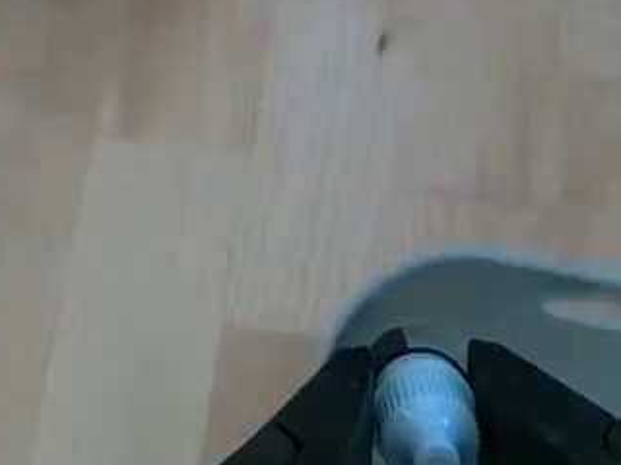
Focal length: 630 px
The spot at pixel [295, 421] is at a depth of 75 mm.
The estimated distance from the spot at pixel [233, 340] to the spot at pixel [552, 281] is 89 mm.
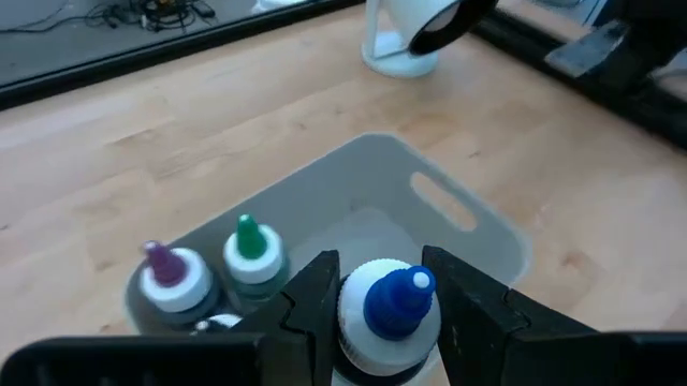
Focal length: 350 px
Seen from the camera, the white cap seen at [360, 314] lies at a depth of 82 mm.
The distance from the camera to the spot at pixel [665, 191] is 342 mm.
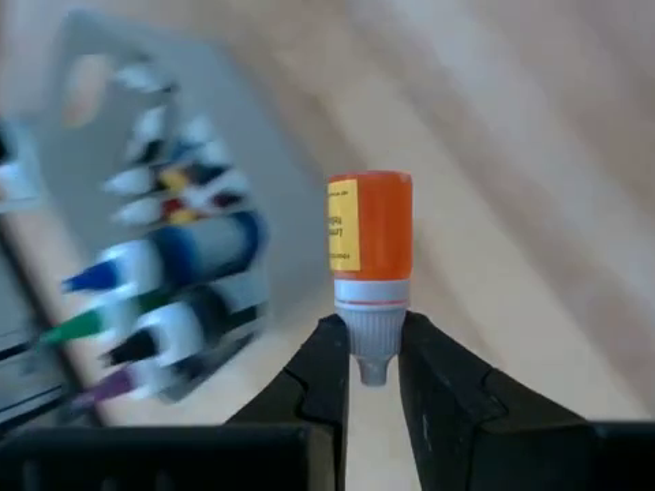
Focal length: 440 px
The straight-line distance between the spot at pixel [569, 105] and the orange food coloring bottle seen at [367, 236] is 121 mm.
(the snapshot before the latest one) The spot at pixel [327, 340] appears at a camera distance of 78 mm.
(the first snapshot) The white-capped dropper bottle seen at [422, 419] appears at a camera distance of 80 mm.
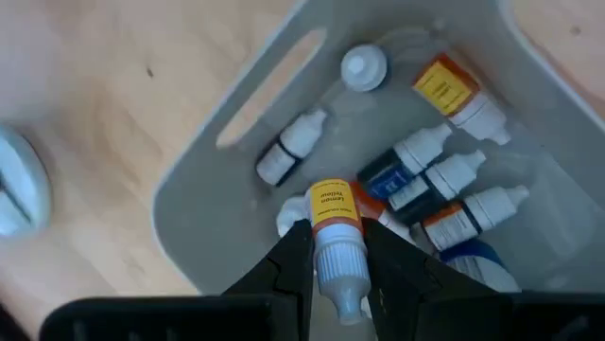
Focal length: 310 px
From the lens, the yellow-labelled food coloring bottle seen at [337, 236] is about 86 mm away.
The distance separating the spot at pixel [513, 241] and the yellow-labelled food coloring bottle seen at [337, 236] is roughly 110 mm.
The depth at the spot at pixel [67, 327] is 36 mm.
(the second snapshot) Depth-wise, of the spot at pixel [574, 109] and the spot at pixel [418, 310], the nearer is the spot at pixel [418, 310].
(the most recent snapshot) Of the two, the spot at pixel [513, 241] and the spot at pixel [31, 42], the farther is the spot at pixel [31, 42].
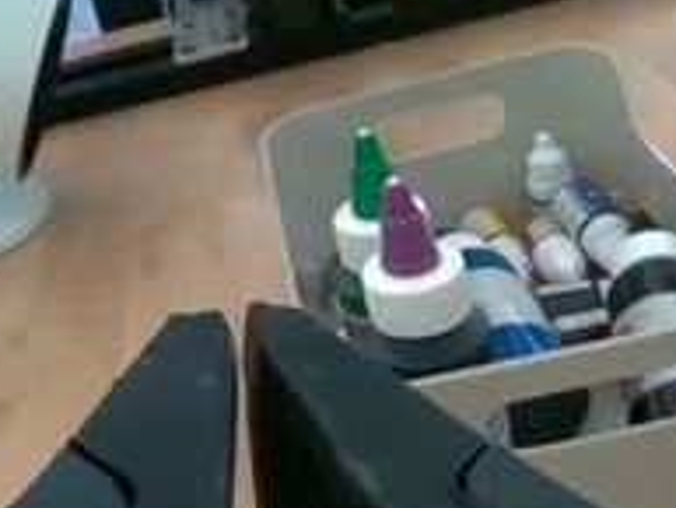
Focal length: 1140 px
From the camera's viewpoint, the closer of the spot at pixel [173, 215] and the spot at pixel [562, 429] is the spot at pixel [562, 429].
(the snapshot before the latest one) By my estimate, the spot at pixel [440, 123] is 142 mm from the camera.
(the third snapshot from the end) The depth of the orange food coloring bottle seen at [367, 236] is 93 mm.
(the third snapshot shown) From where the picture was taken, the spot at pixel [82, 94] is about 282 mm away.
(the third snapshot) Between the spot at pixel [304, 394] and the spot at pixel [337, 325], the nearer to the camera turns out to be the spot at pixel [304, 394].
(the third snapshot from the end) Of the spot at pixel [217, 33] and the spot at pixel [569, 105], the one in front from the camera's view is the spot at pixel [569, 105].
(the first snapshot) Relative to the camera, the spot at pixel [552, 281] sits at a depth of 169 mm.
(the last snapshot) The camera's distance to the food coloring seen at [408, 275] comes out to 306 mm.
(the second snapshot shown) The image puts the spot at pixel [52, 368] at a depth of 36 mm.
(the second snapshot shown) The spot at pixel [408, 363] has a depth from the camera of 79 mm.
